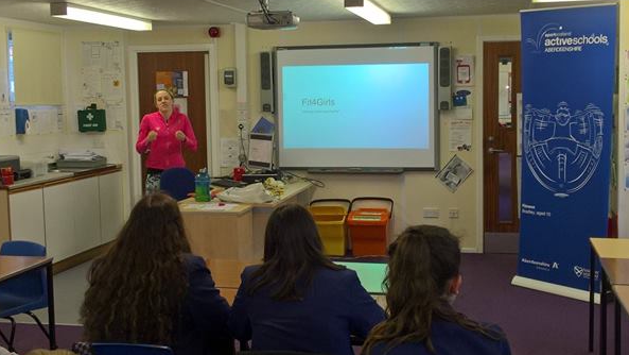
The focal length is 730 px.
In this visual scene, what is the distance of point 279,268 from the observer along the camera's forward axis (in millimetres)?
2633

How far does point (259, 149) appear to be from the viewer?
7.99 metres

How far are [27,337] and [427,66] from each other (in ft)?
15.0

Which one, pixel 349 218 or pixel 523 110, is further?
pixel 349 218

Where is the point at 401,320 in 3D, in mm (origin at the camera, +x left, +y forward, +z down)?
(-211, 1784, 345)

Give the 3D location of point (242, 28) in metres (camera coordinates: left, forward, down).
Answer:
(0.78, 7.93, -1.61)

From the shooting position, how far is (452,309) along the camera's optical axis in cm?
182

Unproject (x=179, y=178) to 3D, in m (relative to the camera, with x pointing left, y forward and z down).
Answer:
(1.20, 6.57, 0.00)

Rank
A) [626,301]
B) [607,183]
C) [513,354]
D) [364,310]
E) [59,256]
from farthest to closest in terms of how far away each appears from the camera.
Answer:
1. [59,256]
2. [607,183]
3. [513,354]
4. [626,301]
5. [364,310]

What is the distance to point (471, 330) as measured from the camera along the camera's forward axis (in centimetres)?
177

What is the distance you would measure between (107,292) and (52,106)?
5.74 metres

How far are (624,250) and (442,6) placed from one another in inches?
125

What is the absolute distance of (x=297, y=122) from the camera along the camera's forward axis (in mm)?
7977

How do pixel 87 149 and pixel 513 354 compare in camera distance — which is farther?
pixel 87 149

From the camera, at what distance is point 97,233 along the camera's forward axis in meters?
7.73

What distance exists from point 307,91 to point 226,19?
1144 millimetres

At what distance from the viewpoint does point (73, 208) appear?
7257 mm

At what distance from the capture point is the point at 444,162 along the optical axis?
771 centimetres

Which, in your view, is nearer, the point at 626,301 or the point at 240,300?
the point at 240,300

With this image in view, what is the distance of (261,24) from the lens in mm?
5607

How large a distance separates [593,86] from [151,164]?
13.5ft

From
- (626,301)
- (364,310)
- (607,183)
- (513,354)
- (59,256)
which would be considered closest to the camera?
(364,310)

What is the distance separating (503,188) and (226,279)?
180 inches
